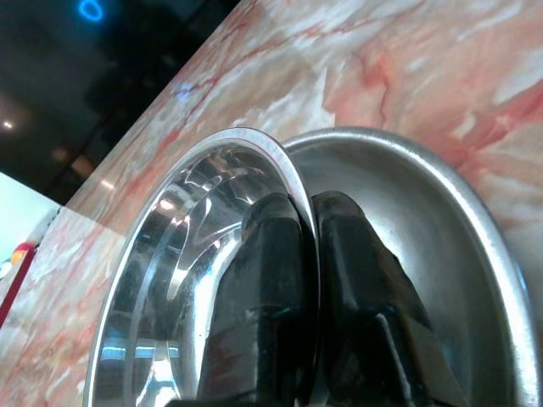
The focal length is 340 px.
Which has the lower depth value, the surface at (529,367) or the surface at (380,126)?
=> the surface at (529,367)
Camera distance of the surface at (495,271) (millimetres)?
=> 85 millimetres
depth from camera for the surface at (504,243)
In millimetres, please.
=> 86 millimetres
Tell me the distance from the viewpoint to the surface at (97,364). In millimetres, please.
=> 159 millimetres
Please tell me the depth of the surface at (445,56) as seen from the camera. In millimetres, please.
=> 192 millimetres
